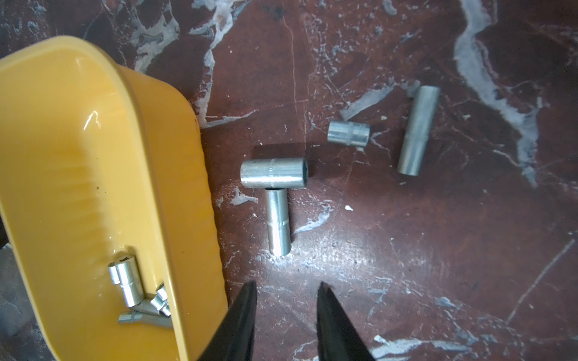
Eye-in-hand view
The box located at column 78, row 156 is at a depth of 8.2 inches.
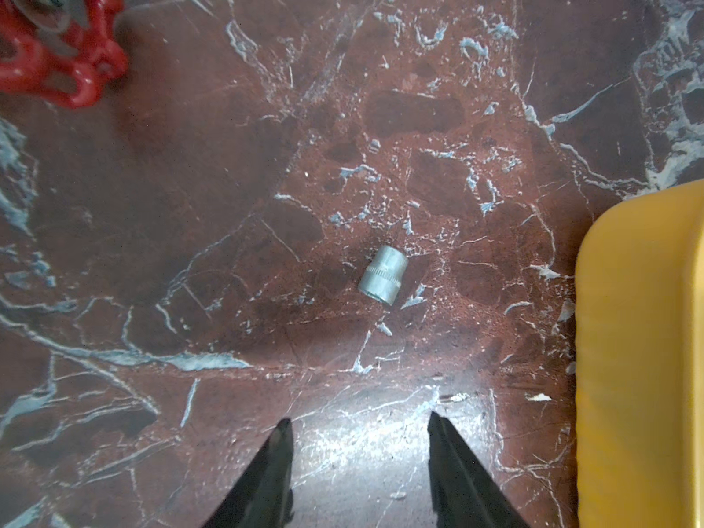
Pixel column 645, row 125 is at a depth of 6.7 inches.
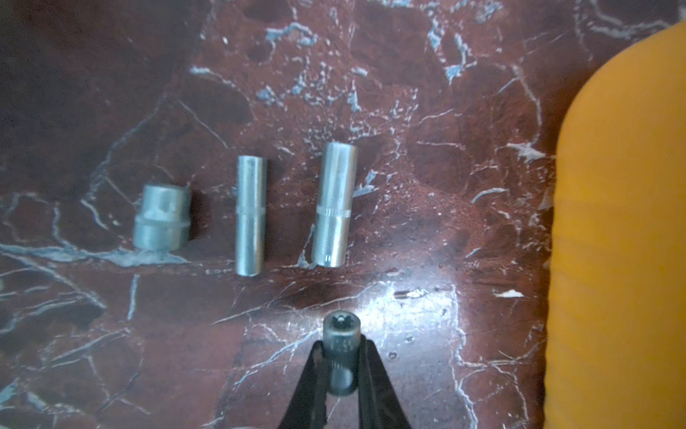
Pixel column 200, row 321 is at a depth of 4.5 inches.
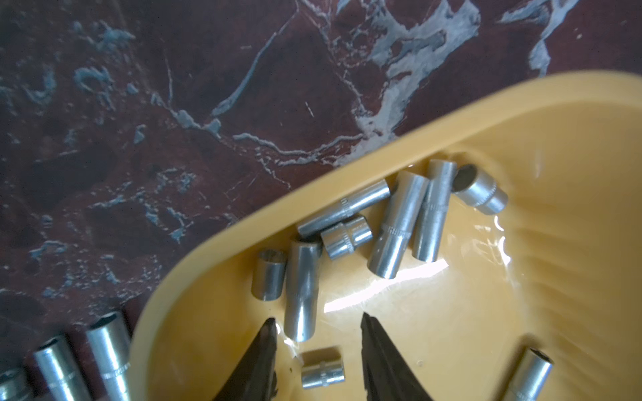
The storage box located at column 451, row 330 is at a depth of 5.1 inches.
